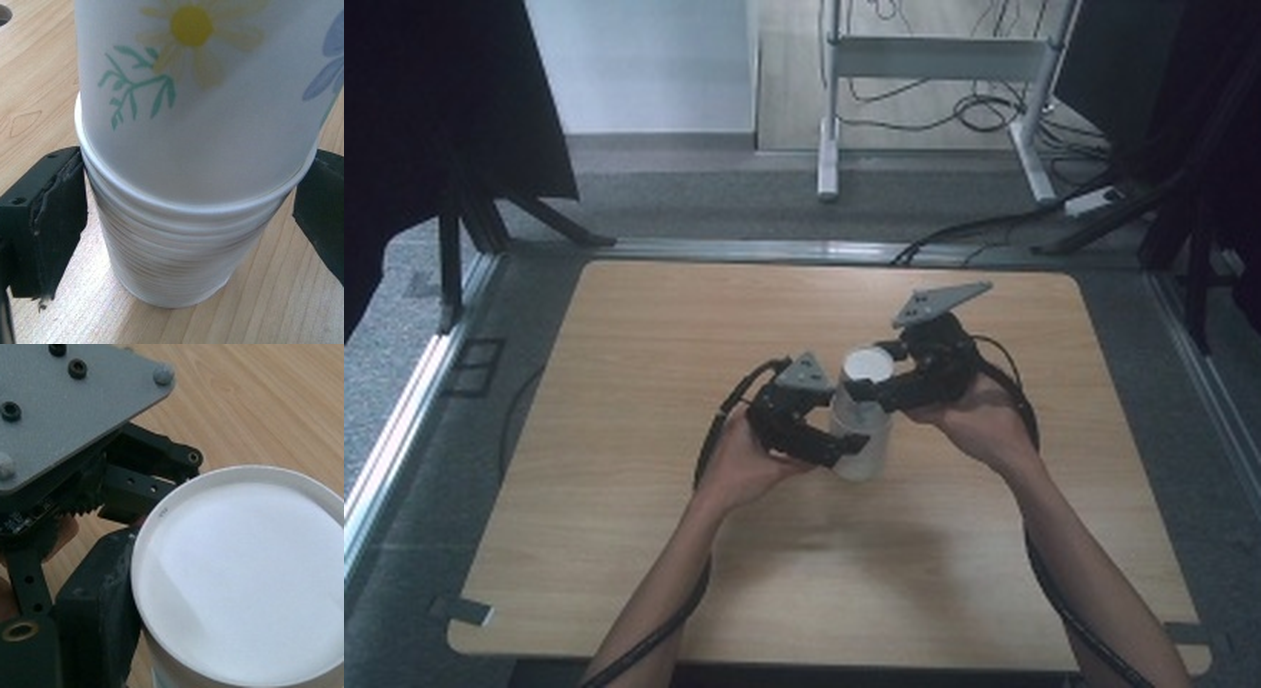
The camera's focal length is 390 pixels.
5 cm: is the spot at [98, 589] farther than that from the camera? Reply YES or NO.
YES
Which sits further from the lens, the spot at [13, 373] or the spot at [269, 665]?
the spot at [13, 373]
how far apart the single flowered top cup at [258, 586] and the spot at [13, 373]
about 8 cm
Depth to the single flowered top cup at [258, 586], please.
about 8 cm
depth of the spot at [202, 442]
about 37 cm
So how far away from us is the spot at [78, 624] in this picture?
about 7 cm
